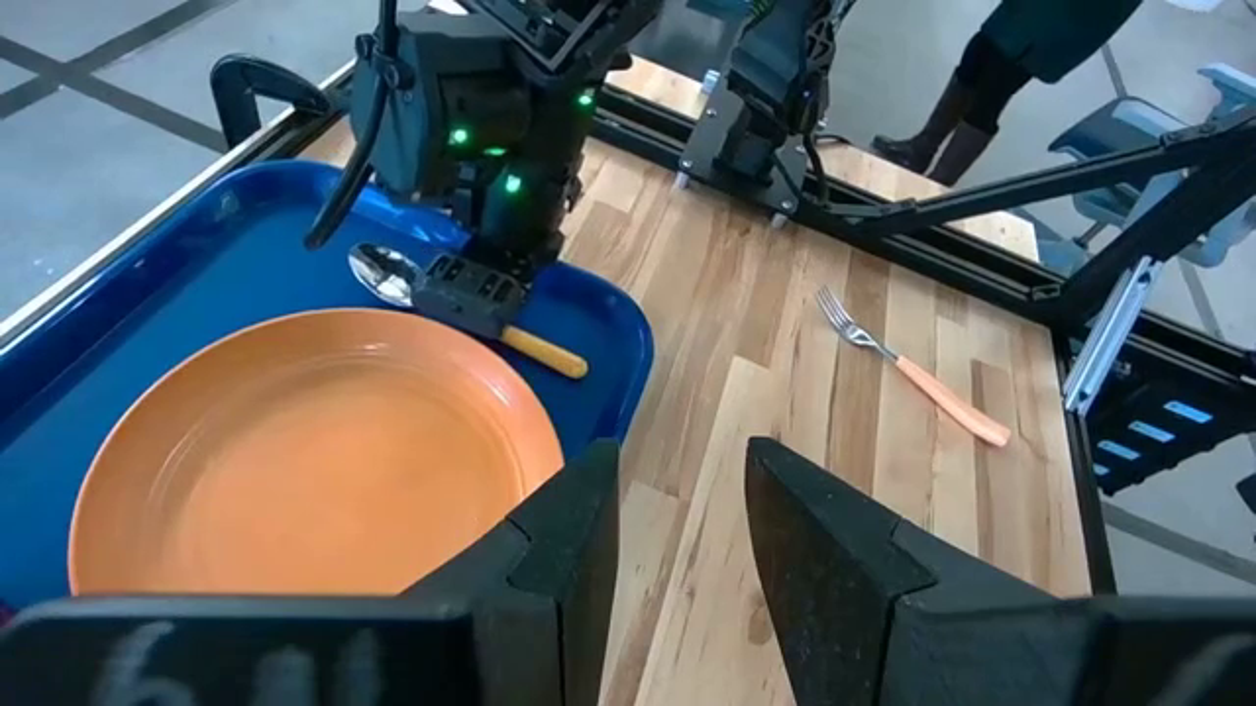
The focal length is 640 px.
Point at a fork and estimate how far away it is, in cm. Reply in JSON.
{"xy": [988, 430], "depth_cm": 54.7}
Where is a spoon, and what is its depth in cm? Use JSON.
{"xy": [385, 271], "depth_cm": 47.2}
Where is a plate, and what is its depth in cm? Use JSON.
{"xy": [324, 453], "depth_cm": 39.2}
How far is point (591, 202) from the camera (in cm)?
60.3
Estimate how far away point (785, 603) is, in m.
0.086
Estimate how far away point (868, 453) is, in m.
0.510
